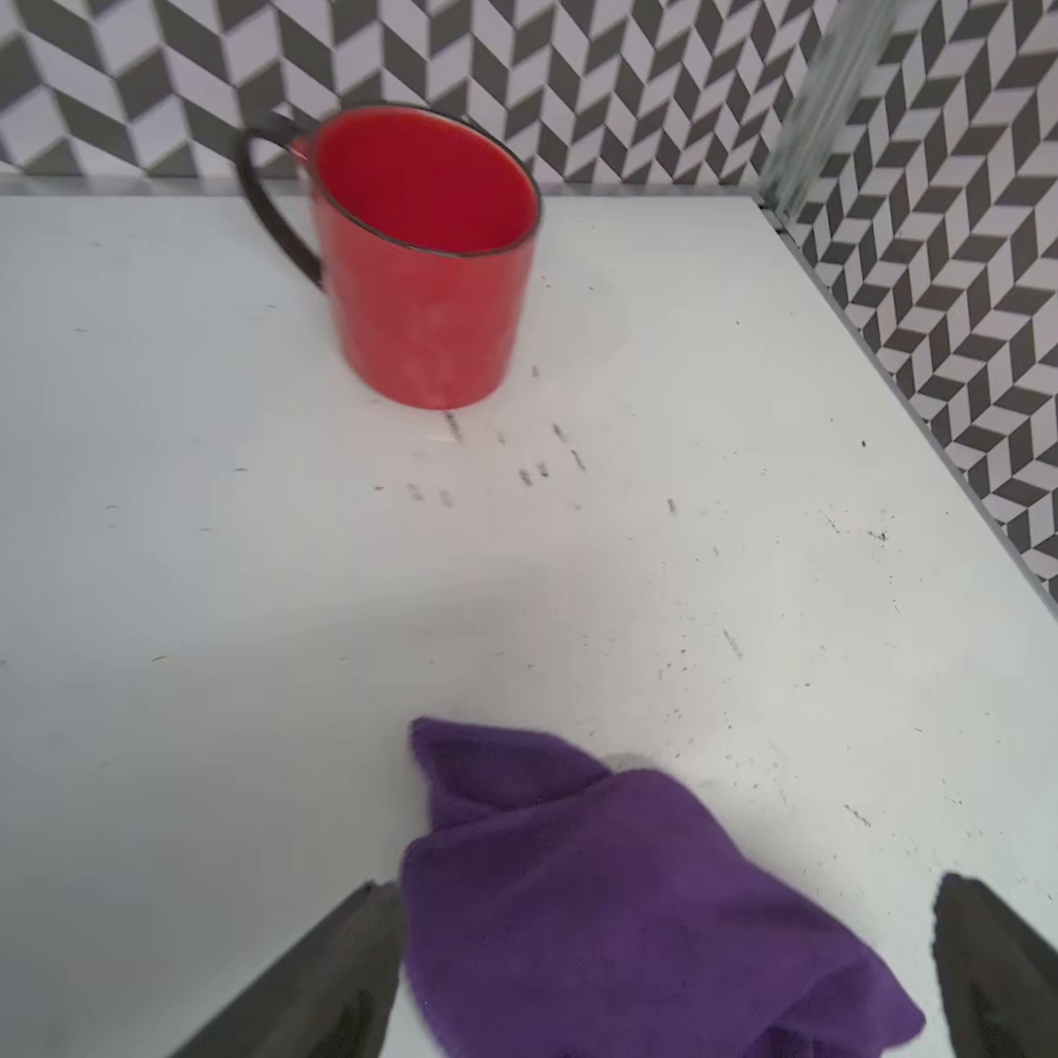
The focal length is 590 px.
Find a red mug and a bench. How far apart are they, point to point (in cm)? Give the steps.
Red mug: pixel (433, 264), depth: about 22.8 cm
Bench: pixel (94, 595), depth: about 21.5 cm
Difference across the image: about 16.8 cm
Depth difference = 22.8 - 21.5 = 1.3 cm
Straight-line distance = sqrt(difference across the image^2 + depth difference^2) = sqrt(16.8^2 + 1.3^2) = 16.9 cm
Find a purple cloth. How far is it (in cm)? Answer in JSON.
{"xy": [625, 899], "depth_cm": 20.3}
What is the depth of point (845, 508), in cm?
37.5
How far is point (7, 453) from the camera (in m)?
0.229
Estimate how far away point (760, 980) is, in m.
0.199
